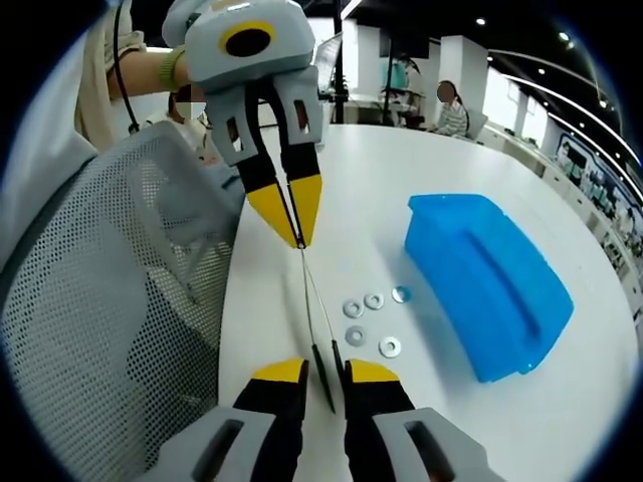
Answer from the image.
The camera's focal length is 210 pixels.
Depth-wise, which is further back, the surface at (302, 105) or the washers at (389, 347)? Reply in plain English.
The washers at (389, 347) is further away.
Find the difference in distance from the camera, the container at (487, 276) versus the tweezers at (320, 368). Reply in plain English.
Approximately 4.5 centimeters.
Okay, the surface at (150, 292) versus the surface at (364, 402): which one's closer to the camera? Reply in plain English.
The closer one is the surface at (364, 402).
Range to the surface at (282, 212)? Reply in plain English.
It's about 12.9 centimeters away.
